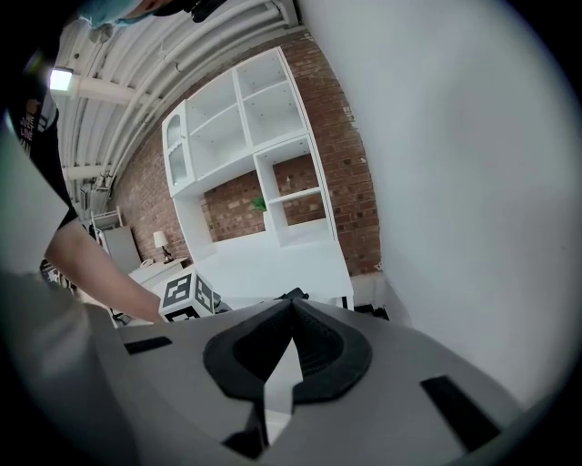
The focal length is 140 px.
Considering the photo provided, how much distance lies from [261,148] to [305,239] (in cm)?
51.7

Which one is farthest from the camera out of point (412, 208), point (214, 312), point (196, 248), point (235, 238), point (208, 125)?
point (235, 238)

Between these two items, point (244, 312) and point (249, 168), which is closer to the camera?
point (244, 312)

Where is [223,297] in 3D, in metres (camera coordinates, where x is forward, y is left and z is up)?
(0.409, 0.230, -0.221)

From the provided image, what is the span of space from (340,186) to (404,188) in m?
0.428

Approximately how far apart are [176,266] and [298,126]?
5.605 ft

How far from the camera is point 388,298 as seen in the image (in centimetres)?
81.2

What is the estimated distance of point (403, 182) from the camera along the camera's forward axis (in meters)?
0.463

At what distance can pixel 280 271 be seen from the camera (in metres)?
0.488

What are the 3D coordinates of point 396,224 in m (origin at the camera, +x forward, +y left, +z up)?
(0.601, -0.535, 0.035)

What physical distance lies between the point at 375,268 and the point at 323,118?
44.77 inches

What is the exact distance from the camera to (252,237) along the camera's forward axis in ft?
3.301

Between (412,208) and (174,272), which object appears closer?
(412,208)

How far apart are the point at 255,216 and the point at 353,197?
723mm

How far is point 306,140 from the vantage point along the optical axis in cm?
58.3

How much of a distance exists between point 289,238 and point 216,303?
637 mm

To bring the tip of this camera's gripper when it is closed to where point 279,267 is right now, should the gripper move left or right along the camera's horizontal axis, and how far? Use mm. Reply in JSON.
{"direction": "left", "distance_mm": 40}

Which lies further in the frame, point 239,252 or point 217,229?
point 217,229

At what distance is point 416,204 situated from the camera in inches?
16.01

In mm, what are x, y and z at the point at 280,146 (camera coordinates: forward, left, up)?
(590, 53, 398)

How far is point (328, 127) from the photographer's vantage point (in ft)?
2.527

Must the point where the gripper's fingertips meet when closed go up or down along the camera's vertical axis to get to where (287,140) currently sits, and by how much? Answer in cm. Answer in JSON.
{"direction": "up", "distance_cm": 47.0}

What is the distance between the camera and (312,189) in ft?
1.993

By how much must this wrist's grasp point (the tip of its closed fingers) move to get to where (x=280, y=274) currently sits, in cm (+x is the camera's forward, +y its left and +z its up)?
(36.2, 3.2, -9.8)

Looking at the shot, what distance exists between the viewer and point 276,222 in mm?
726

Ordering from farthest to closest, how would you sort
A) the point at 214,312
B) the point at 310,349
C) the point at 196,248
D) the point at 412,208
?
the point at 196,248
the point at 412,208
the point at 214,312
the point at 310,349

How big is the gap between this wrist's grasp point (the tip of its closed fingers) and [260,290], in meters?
0.331
